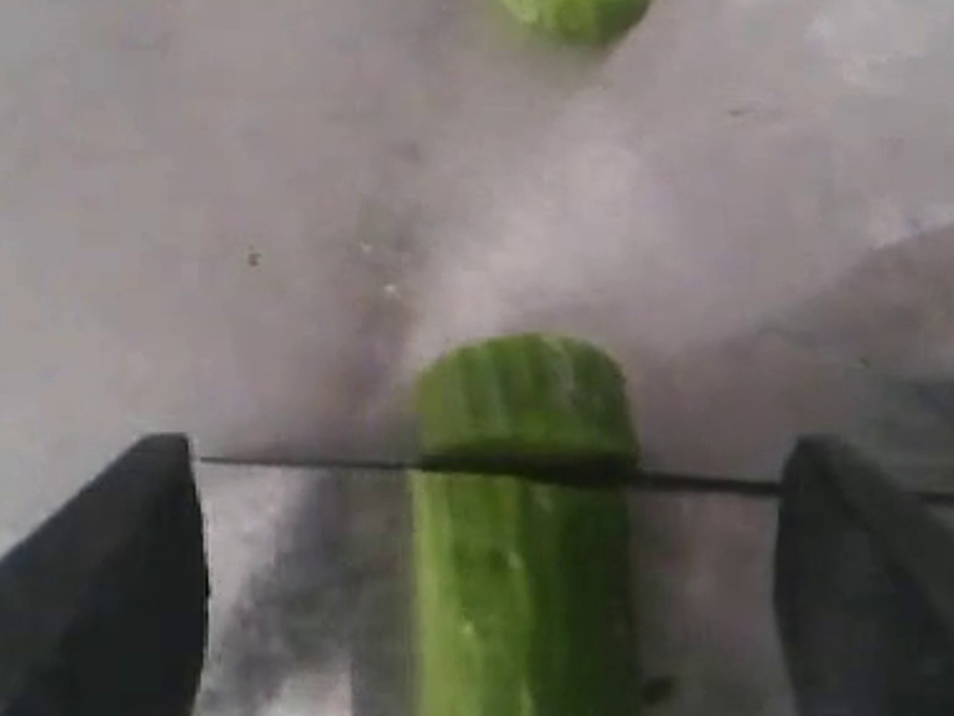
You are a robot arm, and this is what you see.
**Question:** How far forward is the steel plate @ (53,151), measured from the fingertips along where the gripper points? Use inches. Tell me briefly.
**Answer:** 2.1 in in the pointing direction.

**Question:** how far should the hand go to the side and up or down to be in front of the green vegetable
Use inches. Tell me briefly.
**Answer:** 0.2 in right and 0.6 in down in the tool frame.

**Question:** how far up or down should you move the gripper, in its own frame, to line up on the steel plate? Use inches. Tell me briefly.
**Answer:** A correction of 0.8 in up.

